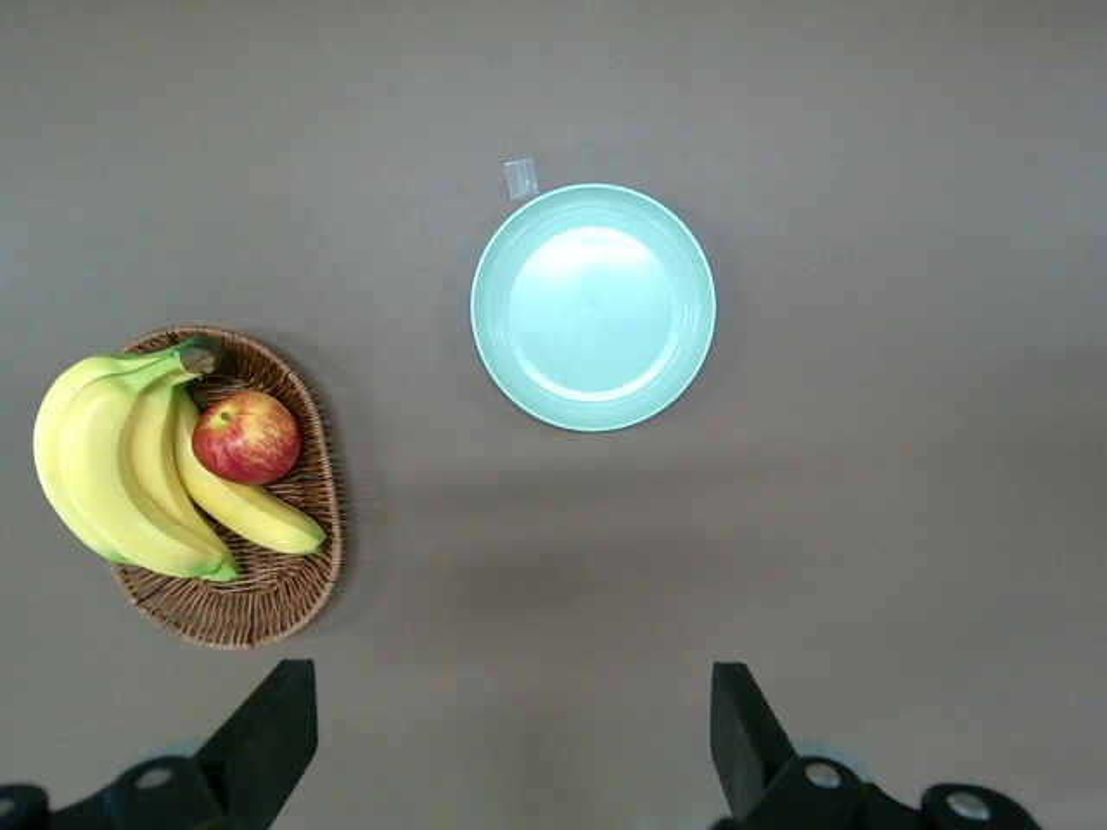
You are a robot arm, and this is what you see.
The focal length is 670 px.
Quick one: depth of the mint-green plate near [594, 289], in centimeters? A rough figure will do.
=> It's about 56 cm away.
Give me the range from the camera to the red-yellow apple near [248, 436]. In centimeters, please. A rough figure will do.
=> It's roughly 52 cm from the lens.
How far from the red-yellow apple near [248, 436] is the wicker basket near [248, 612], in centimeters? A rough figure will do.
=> Estimated: 18 cm.
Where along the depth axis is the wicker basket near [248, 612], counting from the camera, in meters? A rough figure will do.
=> Around 0.60 m.
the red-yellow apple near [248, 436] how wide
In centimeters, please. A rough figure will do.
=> It measures about 8 cm.
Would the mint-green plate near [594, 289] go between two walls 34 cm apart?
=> yes
